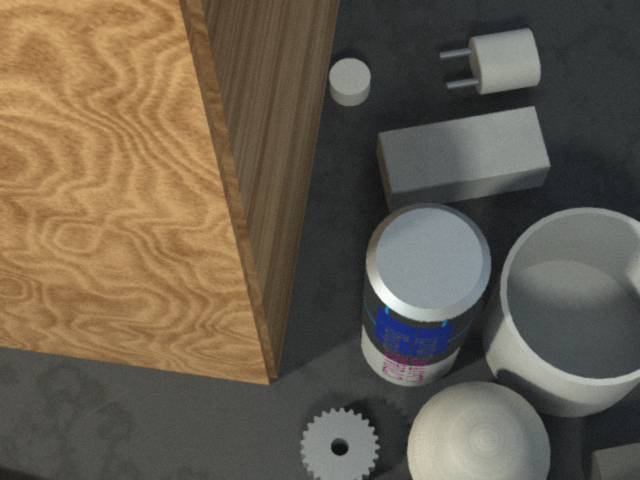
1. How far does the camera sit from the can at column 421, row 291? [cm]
50.1 centimetres
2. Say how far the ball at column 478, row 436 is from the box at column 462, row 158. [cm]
15.9 centimetres
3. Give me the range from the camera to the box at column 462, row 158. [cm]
63.4 centimetres
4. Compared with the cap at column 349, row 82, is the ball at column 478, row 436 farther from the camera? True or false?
false
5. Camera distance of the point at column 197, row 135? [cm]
33.0 centimetres
